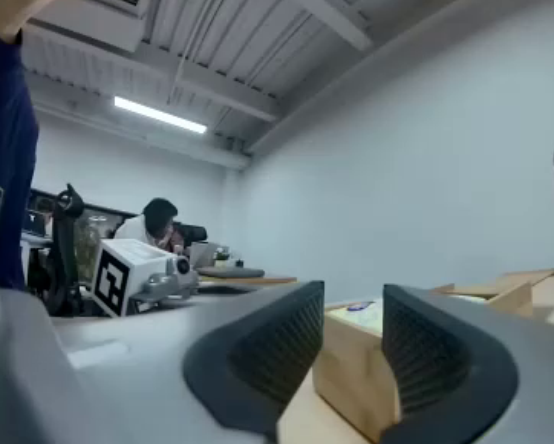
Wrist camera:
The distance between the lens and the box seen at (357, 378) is 0.15m.
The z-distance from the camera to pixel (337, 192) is 1.87m.
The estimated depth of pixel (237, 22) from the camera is 1.81m.
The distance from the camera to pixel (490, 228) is 0.84m.
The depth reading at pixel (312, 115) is 2.31m.
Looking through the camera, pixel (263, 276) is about 1.48m away.
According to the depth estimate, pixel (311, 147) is 2.26m from the camera.
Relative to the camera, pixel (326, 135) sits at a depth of 2.06m.
